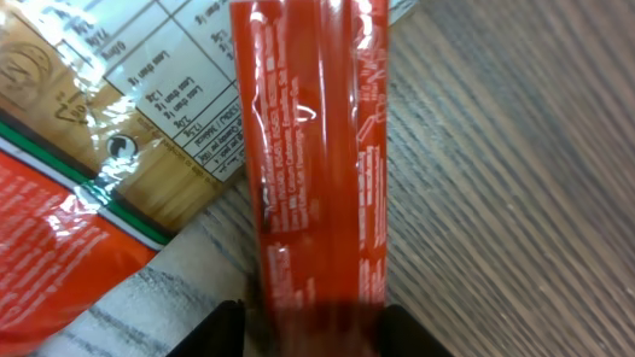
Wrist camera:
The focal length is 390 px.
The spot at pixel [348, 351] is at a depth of 0.090m.
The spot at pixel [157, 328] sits 0.101m from the camera.
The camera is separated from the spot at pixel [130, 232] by 0.079m.
